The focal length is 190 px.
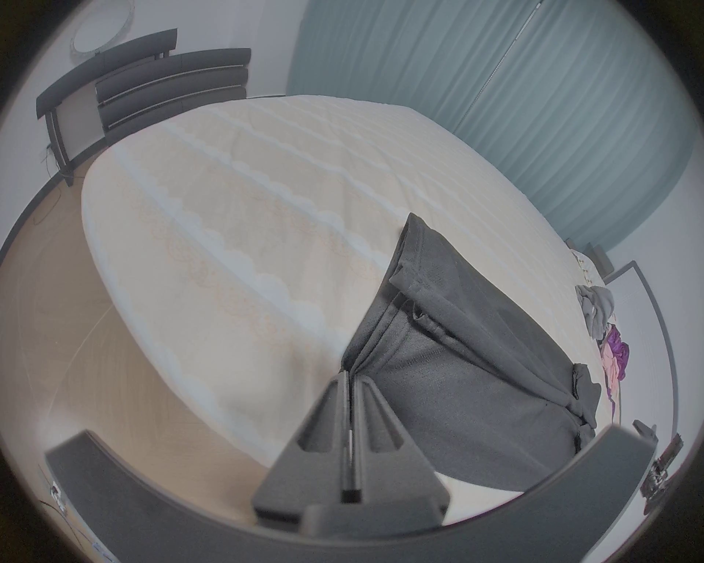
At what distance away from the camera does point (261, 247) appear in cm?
12.4

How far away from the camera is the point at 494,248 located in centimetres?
25.4

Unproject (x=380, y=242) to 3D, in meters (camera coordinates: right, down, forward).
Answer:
(0.026, -0.036, 0.166)

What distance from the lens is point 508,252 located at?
27.0cm

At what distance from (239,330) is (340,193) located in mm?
154

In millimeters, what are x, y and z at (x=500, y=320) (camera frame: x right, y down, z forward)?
(153, 40, 164)

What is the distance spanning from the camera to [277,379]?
9.2 centimetres

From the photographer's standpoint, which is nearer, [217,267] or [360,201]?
[217,267]

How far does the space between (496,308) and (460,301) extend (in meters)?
0.067

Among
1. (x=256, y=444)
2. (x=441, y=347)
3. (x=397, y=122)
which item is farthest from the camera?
(x=397, y=122)

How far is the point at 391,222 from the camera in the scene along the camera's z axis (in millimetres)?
186

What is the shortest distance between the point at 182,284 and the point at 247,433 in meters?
0.095

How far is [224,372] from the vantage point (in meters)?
0.084

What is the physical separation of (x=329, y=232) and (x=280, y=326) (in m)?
0.083

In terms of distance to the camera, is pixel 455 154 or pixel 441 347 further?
pixel 455 154

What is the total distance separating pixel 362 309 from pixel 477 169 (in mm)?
722

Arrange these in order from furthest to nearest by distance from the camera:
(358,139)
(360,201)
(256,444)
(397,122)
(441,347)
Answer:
(397,122), (358,139), (360,201), (441,347), (256,444)

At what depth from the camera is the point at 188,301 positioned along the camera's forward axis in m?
0.092

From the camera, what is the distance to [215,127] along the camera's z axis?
0.589 feet

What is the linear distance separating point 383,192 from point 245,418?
23.9 cm

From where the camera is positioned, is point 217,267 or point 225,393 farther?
point 217,267

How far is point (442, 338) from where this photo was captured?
134mm

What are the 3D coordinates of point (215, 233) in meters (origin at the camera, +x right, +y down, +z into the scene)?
(-0.097, -0.035, 0.116)
